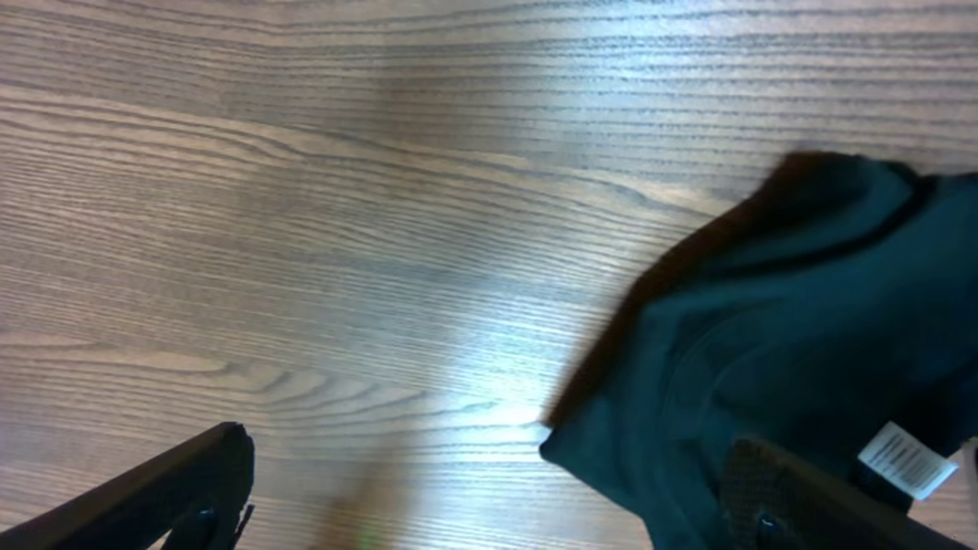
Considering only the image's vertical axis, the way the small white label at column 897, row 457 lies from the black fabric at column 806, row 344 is down.
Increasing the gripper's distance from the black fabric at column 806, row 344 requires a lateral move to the left.
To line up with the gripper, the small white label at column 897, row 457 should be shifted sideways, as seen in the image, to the left.
